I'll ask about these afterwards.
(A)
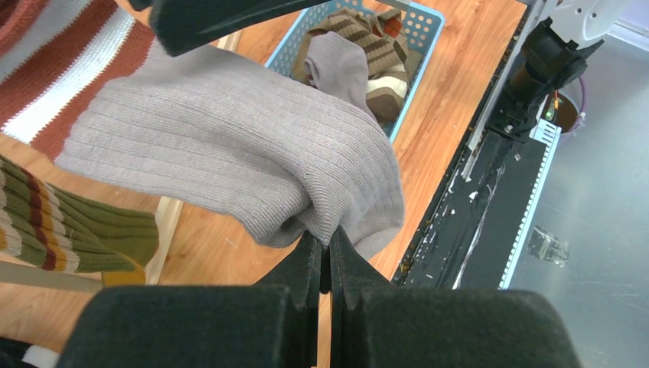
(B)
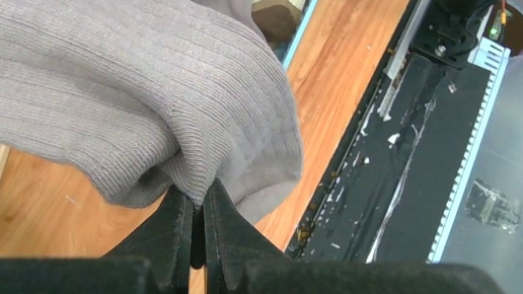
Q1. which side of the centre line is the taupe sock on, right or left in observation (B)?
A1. left

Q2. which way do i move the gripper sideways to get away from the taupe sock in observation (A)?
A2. right

